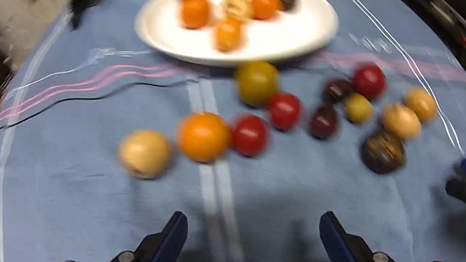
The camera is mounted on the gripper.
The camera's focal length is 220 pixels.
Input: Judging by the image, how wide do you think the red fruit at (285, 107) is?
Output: 3.0 centimeters
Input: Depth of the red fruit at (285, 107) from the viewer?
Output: 17.6 centimeters
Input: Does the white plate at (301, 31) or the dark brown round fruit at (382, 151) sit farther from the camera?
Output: the white plate
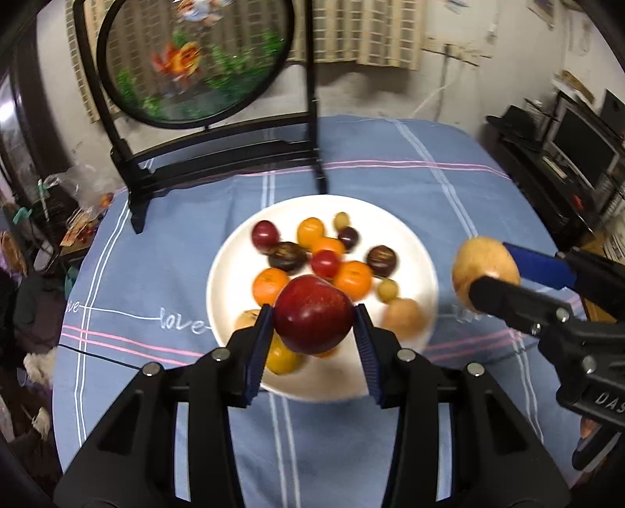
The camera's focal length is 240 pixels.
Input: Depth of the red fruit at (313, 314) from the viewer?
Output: 10.6 centimeters
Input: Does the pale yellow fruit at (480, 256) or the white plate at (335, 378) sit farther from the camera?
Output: the white plate
